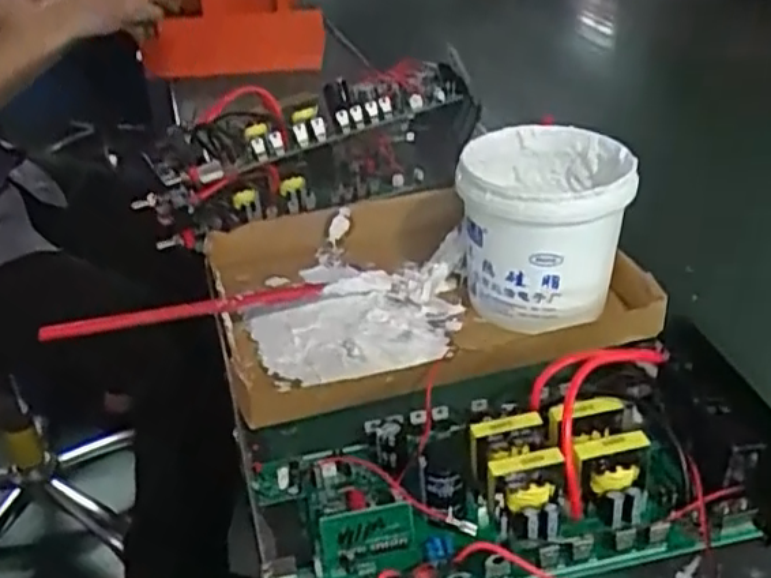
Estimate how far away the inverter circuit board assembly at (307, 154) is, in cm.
78.7
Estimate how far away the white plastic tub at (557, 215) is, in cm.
61.5
